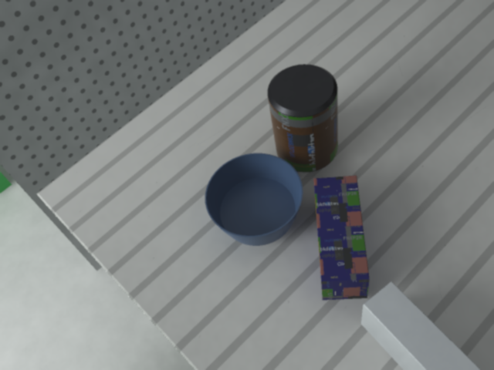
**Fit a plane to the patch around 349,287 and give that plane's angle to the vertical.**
0 deg.

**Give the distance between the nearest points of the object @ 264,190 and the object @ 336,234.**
12 mm.

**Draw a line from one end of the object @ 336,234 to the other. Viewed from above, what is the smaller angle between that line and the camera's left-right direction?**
90 deg.

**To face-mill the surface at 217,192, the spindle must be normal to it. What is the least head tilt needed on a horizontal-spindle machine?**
15 deg.

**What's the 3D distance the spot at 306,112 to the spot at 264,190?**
117 mm.

